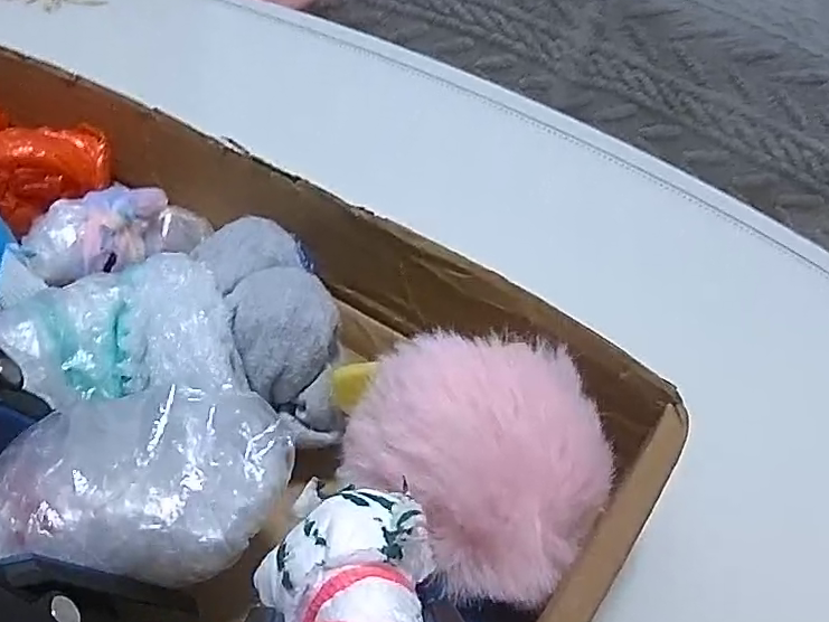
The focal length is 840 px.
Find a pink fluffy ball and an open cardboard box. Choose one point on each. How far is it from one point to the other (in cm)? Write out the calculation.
Pink fluffy ball: at (488, 458), depth ≈ 17.1 cm
Open cardboard box: at (468, 270), depth ≈ 22.0 cm
Offset in the image plane ≈ 4.9 cm
Depth offset = 22.0 - 17.1 = 4.9 cm
Straight-line distance = √(offset in the image plane² + depth offset²) = √(4.9² + 4.9²) = 6.9 cm
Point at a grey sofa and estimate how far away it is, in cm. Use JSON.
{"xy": [694, 10], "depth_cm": 84.5}
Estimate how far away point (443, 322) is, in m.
0.23
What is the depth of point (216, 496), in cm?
16.5
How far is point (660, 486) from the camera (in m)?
0.17
